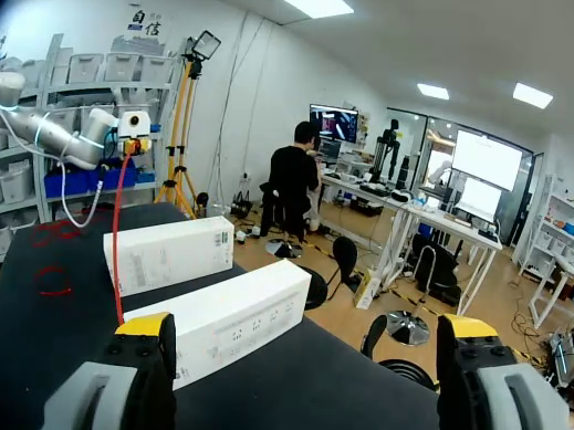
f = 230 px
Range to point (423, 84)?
about 3.29 m
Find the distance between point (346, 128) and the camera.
about 2.30 m
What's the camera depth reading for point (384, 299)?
about 1.70 m
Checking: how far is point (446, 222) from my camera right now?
about 1.40 m
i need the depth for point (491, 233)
about 1.24 m
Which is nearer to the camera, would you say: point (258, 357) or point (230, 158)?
point (258, 357)
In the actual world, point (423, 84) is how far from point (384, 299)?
about 3.91 m
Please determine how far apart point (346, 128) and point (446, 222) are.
about 1.42 m
